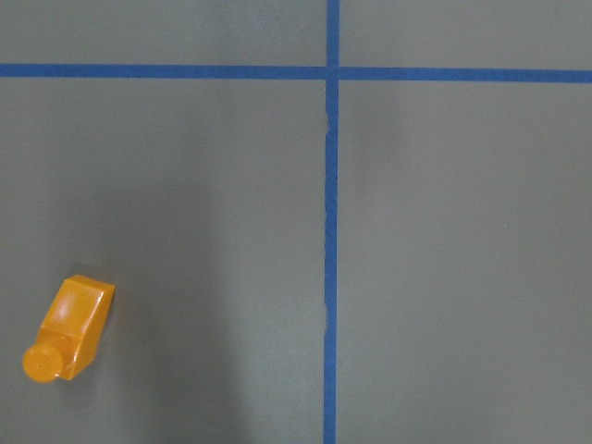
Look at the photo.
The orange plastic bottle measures 2 inches across.
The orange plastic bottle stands 2 inches high.
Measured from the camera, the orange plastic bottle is 12 inches away.
